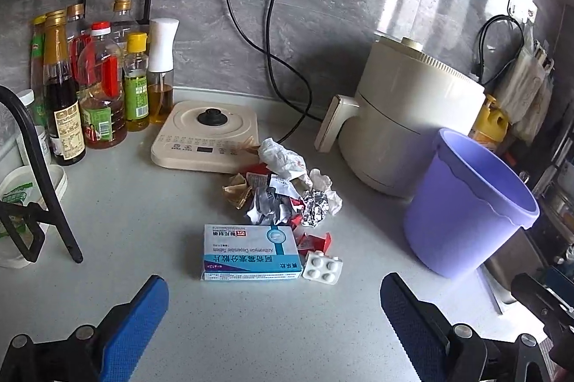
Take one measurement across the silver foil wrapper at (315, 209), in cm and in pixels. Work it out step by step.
Real size: about 4.7 cm
Edge pixels: (315, 190), (315, 225)
Size in pixels = 225 - 190 = 35 px
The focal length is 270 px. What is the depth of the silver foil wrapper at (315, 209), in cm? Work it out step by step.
Depth = focal length * real size / size in pixels = 270 * 4.7 / 35 = 36.3 cm
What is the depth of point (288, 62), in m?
0.504
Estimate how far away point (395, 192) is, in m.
0.440
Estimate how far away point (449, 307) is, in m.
0.295
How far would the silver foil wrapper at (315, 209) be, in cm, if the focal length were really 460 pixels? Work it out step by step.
Depth = focal length * real size / size in pixels = 460 * 4.7 / 35 = 61.8 cm
